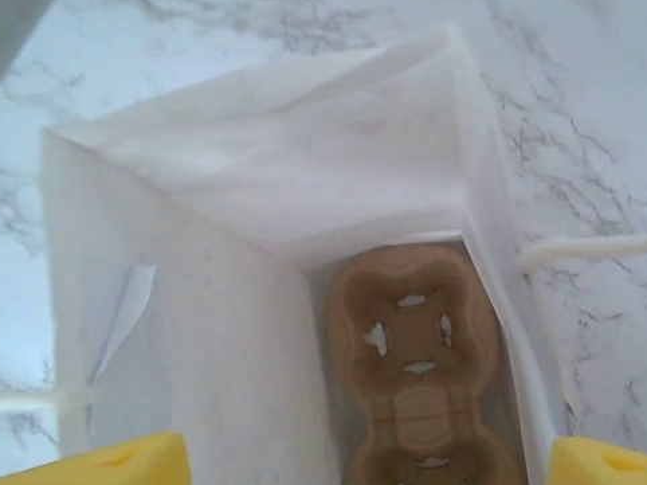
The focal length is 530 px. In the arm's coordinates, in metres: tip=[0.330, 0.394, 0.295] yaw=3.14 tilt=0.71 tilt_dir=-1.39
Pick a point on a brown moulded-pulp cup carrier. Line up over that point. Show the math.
Brown moulded-pulp cup carrier: at (426, 388)
Spot straight below the gripper: (429, 408)
Gap right in the picture: about -0.002 m
Gap up in the picture: about 0.012 m
Picture right, in the arm's axes = (cos(yaw), sin(yaw)) = (cos(3.14), sin(3.14)) = (-1.000, 0.002)
Picture up, in the arm's axes = (-sin(yaw), cos(yaw)) = (-0.002, -1.000)
Move = gap right * picture right + gap up * picture up = -0.002 * (-1.000, 0.002) + 0.012 * (-0.002, -1.000) = (0.002, -0.012) m
Target = tip + move = (0.330, 0.394) + (0.002, -0.012) = (0.332, 0.382) m
Length of the move = sqrt(0.002^2 + (-0.012)^2) = 0.012 m
Lined up before the move (within 0.02 m)? 0.012 < 0.02, so yes
